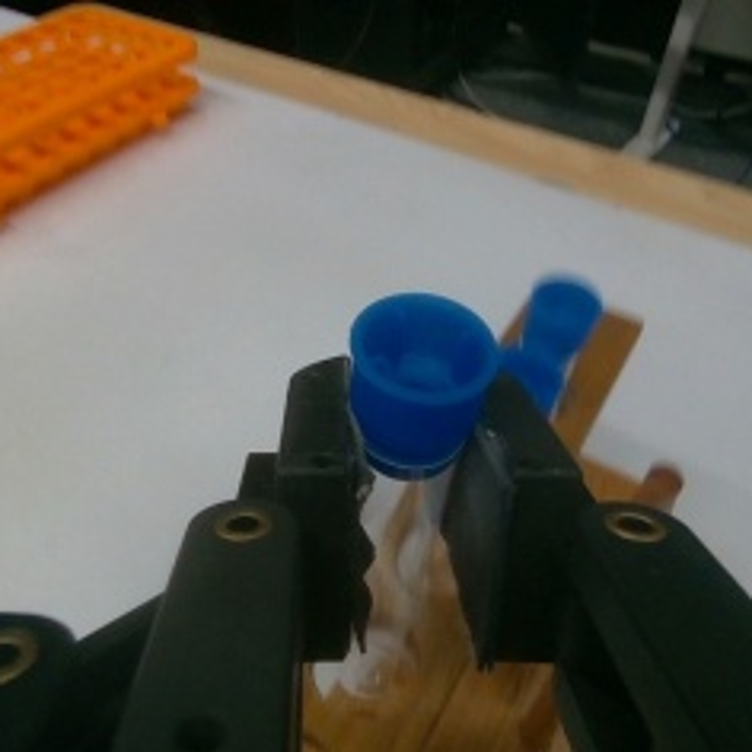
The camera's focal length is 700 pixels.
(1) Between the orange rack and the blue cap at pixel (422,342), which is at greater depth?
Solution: orange rack
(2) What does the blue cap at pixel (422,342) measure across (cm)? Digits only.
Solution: 1.6
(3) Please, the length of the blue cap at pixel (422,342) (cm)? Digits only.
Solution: 2.3
